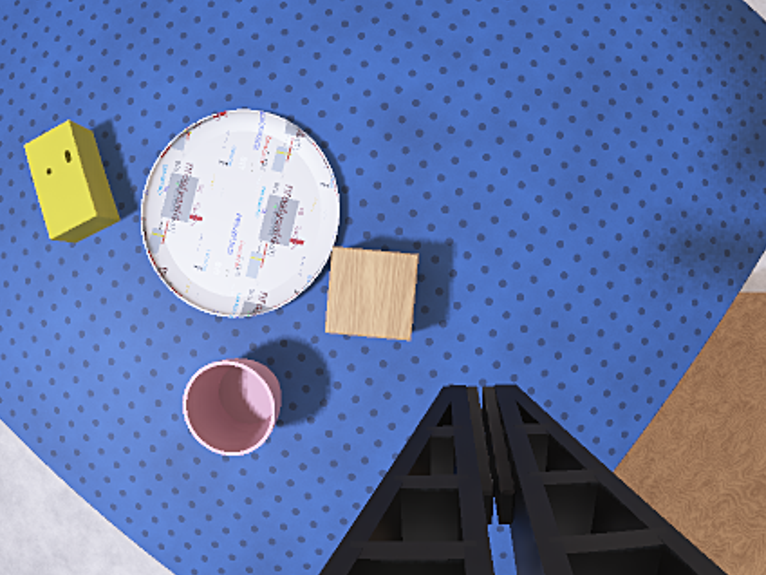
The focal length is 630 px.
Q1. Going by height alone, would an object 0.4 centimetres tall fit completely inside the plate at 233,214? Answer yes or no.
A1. yes

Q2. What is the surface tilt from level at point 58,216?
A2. 0 degrees

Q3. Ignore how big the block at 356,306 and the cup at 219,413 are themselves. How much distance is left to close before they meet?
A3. 4.6 centimetres

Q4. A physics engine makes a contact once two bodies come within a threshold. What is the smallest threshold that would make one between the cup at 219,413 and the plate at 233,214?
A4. 2.8 centimetres

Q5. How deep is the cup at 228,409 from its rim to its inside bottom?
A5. 5.3 centimetres

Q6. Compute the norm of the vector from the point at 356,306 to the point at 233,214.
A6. 11.7 centimetres

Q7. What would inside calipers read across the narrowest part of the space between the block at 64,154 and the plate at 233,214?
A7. 2.1 centimetres

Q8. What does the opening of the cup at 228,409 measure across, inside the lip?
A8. 5.4 centimetres

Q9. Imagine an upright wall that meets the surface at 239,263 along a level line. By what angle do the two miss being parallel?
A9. 90 degrees

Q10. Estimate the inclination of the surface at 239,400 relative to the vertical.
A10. 90 degrees

